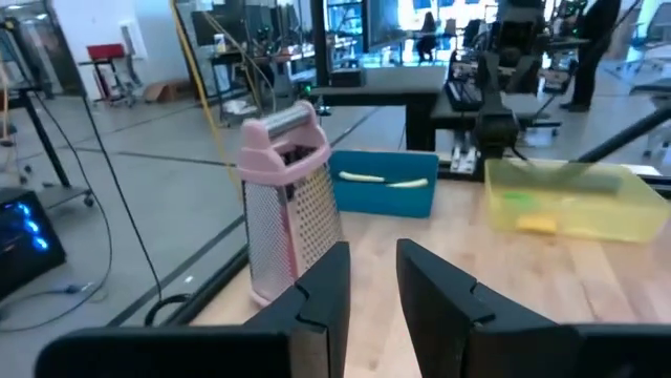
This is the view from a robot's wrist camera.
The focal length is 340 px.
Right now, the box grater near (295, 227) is 30 centimeters from the gripper tips.
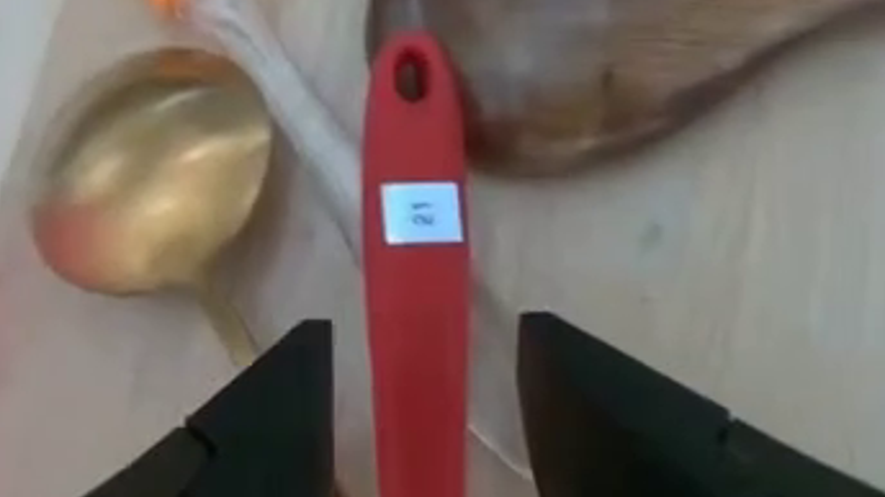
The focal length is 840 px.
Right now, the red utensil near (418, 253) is 3 centimeters from the gripper tips.
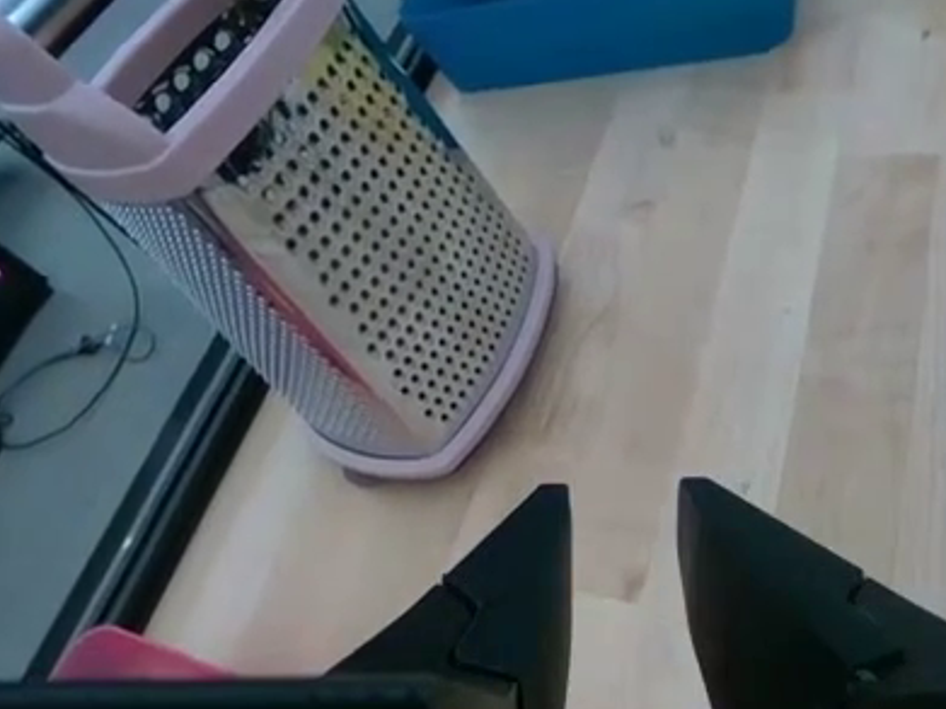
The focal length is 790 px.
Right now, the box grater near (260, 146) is 21 centimeters from the gripper tips.
